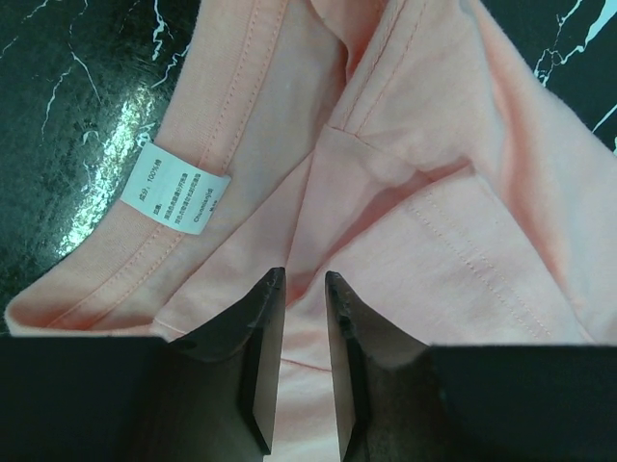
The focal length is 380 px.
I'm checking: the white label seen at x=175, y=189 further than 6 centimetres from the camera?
Yes
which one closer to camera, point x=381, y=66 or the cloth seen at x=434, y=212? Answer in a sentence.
The closer one is point x=381, y=66.
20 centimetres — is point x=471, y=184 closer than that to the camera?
Yes
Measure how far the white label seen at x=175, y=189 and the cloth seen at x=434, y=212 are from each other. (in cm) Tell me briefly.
Approximately 9.9 centimetres.
